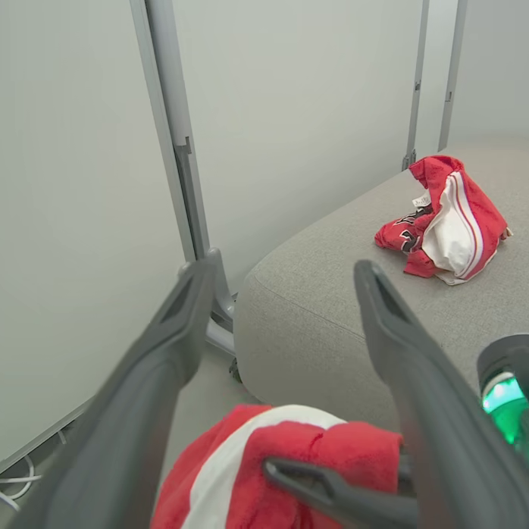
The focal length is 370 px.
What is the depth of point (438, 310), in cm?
45.5
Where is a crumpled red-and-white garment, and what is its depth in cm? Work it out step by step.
Position in the image: (455, 219)
Endpoints: (407, 258), (477, 185)
Span in pixels = sqrt((477 - 407)**2 + (258 - 185)**2) = 101 px
Physical span ~ 14.1 cm
Distance = focal length * physical span / span in pixels = 370 * 14.1 / 101 = 51.7 cm
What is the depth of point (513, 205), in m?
0.668
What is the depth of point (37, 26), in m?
0.485
